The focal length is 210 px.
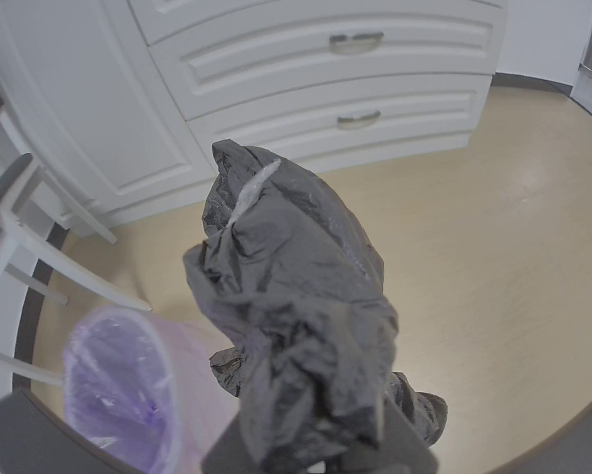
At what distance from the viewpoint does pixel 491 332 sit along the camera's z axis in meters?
0.304

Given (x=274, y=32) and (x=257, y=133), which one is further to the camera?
(x=257, y=133)

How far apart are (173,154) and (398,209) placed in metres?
0.595

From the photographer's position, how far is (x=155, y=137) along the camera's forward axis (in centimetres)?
44.7

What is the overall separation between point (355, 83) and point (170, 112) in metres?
0.418

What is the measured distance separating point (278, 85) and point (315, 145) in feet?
0.599

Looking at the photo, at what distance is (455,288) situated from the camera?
1.210ft

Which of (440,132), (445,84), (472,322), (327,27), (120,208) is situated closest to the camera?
(327,27)

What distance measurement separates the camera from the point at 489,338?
0.300 meters

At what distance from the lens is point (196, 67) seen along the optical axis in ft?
1.086

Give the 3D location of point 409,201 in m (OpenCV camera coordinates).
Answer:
(0.291, -0.088, 0.503)

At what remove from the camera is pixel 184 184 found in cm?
58.9

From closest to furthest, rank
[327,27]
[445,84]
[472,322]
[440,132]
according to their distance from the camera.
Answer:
[327,27], [472,322], [445,84], [440,132]

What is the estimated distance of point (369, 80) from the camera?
0.381m

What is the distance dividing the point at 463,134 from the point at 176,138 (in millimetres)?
822

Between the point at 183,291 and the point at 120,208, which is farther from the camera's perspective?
the point at 120,208

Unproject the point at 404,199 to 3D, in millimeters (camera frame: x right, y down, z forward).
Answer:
(281, -94, 509)

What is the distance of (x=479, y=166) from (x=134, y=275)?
1.115 m

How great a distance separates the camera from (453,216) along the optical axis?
453mm

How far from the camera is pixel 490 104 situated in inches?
26.83

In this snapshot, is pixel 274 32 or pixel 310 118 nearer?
pixel 274 32

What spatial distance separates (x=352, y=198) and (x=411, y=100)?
0.294m

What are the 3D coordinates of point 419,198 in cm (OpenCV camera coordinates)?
(32.2, -9.6, 50.2)
